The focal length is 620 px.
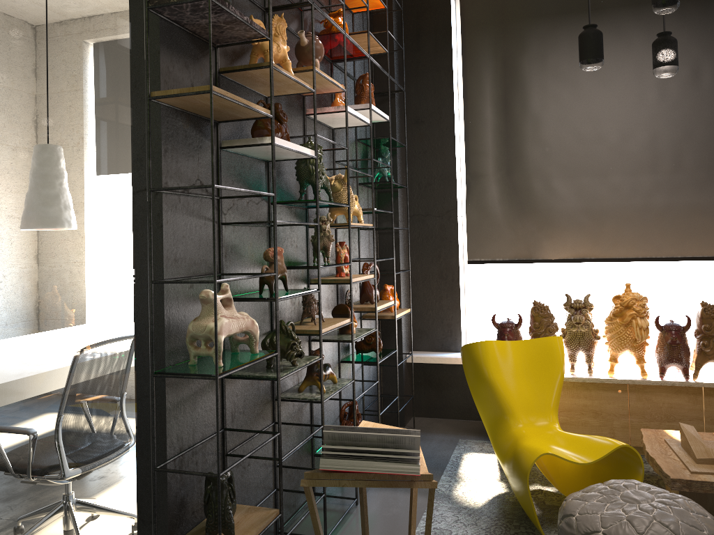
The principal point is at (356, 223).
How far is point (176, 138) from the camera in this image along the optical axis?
7.98 ft

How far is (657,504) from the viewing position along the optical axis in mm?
2570

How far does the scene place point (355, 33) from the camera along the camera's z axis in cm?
413

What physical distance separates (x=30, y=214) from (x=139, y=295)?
57cm

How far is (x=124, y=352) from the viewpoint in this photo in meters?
2.19

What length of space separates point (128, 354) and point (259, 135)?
3.66ft

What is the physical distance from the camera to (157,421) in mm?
2315

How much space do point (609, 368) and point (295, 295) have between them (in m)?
2.60

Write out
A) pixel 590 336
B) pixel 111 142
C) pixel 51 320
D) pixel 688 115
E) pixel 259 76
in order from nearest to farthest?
pixel 51 320 < pixel 111 142 < pixel 259 76 < pixel 590 336 < pixel 688 115

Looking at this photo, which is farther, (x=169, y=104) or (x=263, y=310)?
(x=263, y=310)

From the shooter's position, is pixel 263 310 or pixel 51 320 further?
pixel 263 310

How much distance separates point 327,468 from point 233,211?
1.19m

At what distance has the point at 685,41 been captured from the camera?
470 cm

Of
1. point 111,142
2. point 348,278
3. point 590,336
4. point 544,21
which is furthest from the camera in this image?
point 544,21

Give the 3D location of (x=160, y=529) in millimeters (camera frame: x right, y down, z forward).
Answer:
(-732, 1146, 2300)

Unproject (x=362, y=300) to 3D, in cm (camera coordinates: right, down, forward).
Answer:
(4, 54, 425)

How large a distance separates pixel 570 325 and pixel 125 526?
3184 millimetres

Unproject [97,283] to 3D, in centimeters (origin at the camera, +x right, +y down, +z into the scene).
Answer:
(-87, 20, 208)

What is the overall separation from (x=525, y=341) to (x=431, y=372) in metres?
1.55

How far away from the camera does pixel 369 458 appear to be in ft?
8.07

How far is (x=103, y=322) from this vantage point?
2097mm

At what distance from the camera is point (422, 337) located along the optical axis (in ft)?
17.3
